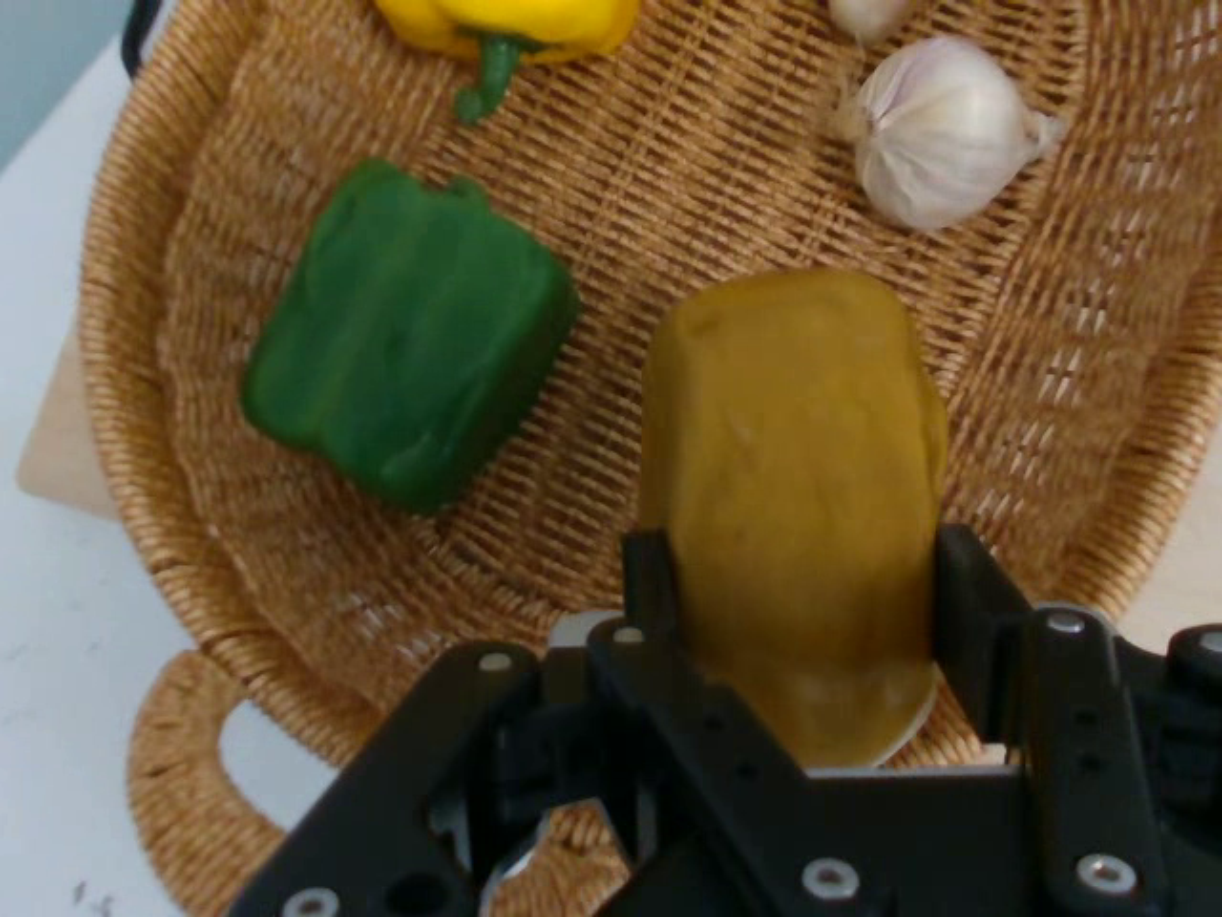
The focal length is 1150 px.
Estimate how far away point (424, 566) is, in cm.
32.6
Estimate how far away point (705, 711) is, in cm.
12.1
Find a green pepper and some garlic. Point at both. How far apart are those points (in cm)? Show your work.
Green pepper: pixel (403, 335), depth ≈ 27.7 cm
Garlic: pixel (940, 125), depth ≈ 29.5 cm
Gap across the image ≈ 14.4 cm
Depth gap = 29.5 - 27.7 = 1.8 cm
Total distance = √(gap across the image² + depth gap²) = √(14.4² + 1.8²) = 14.5 cm
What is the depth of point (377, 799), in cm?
11.3
